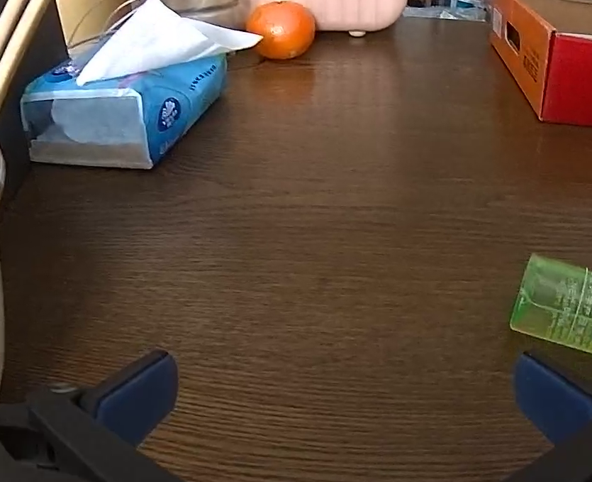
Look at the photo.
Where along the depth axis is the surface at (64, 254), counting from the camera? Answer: 257 mm
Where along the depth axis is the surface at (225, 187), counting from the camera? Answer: 301 mm
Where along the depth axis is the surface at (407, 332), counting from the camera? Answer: 206 mm
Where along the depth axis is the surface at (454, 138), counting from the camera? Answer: 341 mm
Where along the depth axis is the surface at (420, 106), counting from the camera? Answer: 384 mm
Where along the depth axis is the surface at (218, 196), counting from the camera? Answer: 292 mm
